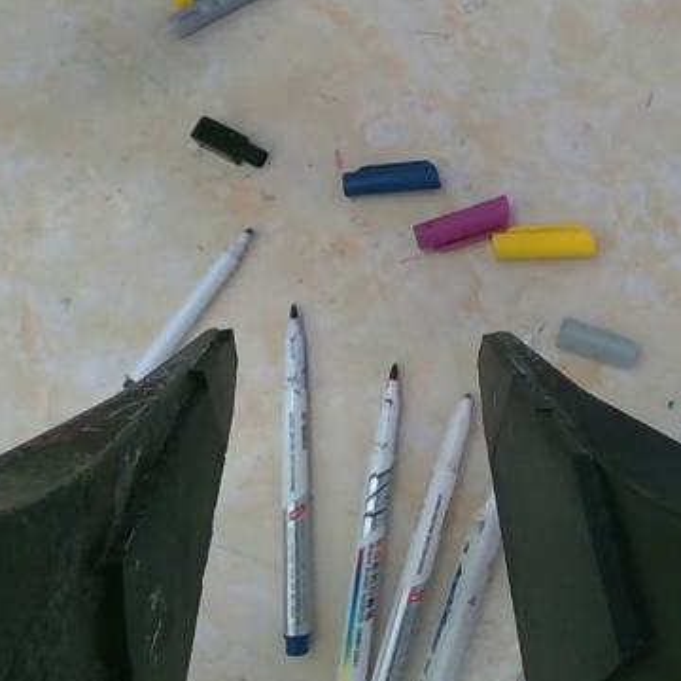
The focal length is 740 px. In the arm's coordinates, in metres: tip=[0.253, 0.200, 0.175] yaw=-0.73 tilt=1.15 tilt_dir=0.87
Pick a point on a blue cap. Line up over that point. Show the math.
Blue cap: pixel (401, 174)
Going straight down, the gripper lands at: (388, 403)
Gap right in the picture ≈ 0.006 m
Gap up in the picture ≈ 0.095 m
Picture right, in the arm's axes = (cos(yaw), sin(yaw)) = (cos(-0.73), sin(-0.73)) = (0.745, -0.667)
Picture up, in the arm's axes = (-sin(yaw), cos(yaw)) = (0.667, 0.745)
Move = gap right · picture right + gap up · picture up = 0.006 · (0.745, -0.667) + 0.095 · (0.667, 0.745) = (0.068, 0.067) m
Target = tip + move = (0.253, 0.200) + (0.068, 0.067) = (0.321, 0.267) m
Length of the move = √(0.068² + 0.067²) = 0.095 m
Lined up already (within 0.02 m)? 0.095 ≥ 0.02, so no
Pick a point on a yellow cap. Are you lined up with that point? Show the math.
Yellow cap: pixel (553, 241)
Going straight down, the gripper lands at: (388, 403)
Gap right in the picture ≈ 0.068 m
Gap up in the picture ≈ 0.065 m
Picture right, in the arm's axes = (cos(yaw), sin(yaw)) = (cos(-0.73), sin(-0.73)) = (0.745, -0.667)
Picture up, in the arm's axes = (-sin(yaw), cos(yaw)) = (0.667, 0.745)
Move = gap right · picture right + gap up · picture up = 0.068 · (0.745, -0.667) + 0.065 · (0.667, 0.745) = (0.094, 0.003) m
Target = tip + move = (0.253, 0.200) + (0.094, 0.003) = (0.347, 0.203) m
Length of the move = √(0.094² + 0.003²) = 0.094 m
Lined up (within 0.02 m)? 0.094 ≥ 0.02, so no
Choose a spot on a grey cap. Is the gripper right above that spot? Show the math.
Grey cap: pixel (581, 339)
Going straight down, the gripper lands at: (388, 403)
Gap right in the picture ≈ 0.077 m
Gap up in the picture ≈ 0.025 m
Picture right, in the arm's axes = (cos(yaw), sin(yaw)) = (cos(-0.73), sin(-0.73)) = (0.745, -0.667)
Picture up, in the arm's axes = (-sin(yaw), cos(yaw)) = (0.667, 0.745)
Move = gap right · picture right + gap up · picture up = 0.077 · (0.745, -0.667) + 0.025 · (0.667, 0.745) = (0.074, -0.033) m
Target = tip + move = (0.253, 0.200) + (0.074, -0.033) = (0.327, 0.167) m
Length of the move = √(0.074² + (-0.033)²) = 0.081 m
Lined up (within 0.02 m)? 0.081 ≥ 0.02, so no
